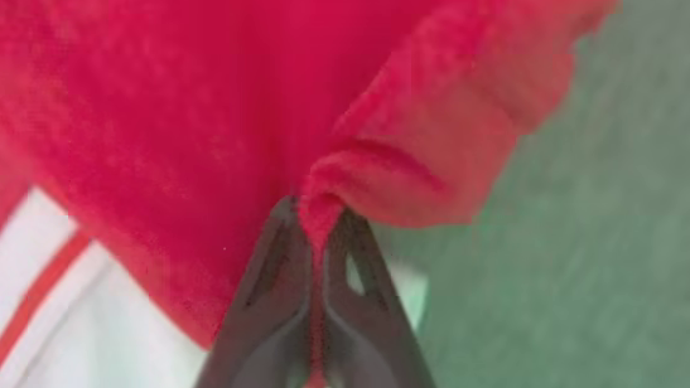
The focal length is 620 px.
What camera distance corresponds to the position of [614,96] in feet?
0.316

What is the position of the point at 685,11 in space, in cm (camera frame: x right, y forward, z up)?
(5.1, 9.2, 2.7)

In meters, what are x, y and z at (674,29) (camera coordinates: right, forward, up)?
(0.049, 0.093, 0.025)

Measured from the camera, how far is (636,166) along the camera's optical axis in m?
0.098

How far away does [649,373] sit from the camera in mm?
107

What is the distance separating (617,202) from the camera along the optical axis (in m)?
0.100

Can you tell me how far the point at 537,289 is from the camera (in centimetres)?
10.6

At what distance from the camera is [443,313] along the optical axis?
10.9 cm

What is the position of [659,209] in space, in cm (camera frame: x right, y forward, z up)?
(4.8, 10.0, -0.2)

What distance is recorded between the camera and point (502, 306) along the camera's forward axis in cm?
10.7

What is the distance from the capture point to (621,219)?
0.101 metres

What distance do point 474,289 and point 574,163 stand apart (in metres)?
0.026

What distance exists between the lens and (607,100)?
0.317 feet
